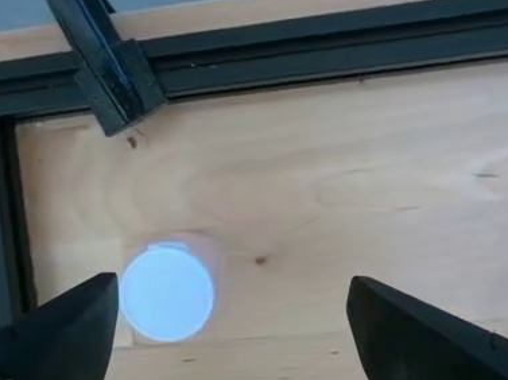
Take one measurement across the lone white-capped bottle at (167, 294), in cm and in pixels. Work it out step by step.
Real size ≈ 2.7 cm
Endpoints: (164, 242), (170, 342)
Apparent size = √((170 − 164)² + (342 − 242)²) = 100 px
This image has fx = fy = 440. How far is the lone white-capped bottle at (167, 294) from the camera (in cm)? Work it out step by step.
Distance from the camera = focal length × real size ÷ apparent size = 440 × 2.7 ÷ 100 = 11.9 cm
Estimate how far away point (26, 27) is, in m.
0.179
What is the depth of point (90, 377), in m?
0.082
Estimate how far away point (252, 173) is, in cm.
17.2
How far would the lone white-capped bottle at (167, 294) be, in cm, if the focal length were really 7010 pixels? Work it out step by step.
Distance from the camera = focal length × real size ÷ apparent size = 7010 × 2.7 ÷ 100 = 189.3 cm
